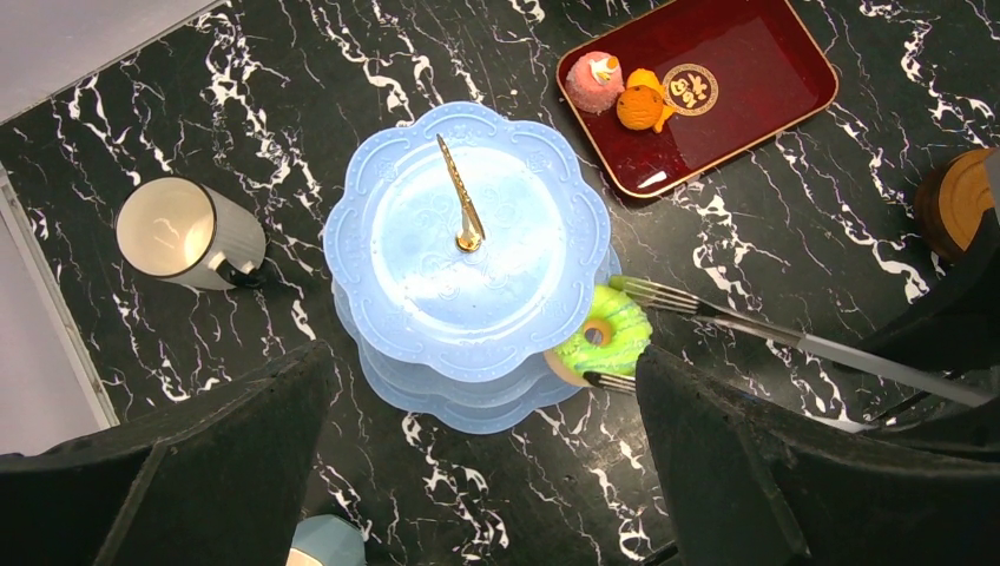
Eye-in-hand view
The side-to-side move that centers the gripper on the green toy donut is 0.071 m to the right.
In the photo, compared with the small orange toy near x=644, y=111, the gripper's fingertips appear lower.
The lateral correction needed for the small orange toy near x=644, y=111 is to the right.
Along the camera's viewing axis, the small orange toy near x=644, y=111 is 0.484 m out.
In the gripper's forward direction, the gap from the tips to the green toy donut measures 0.091 m.
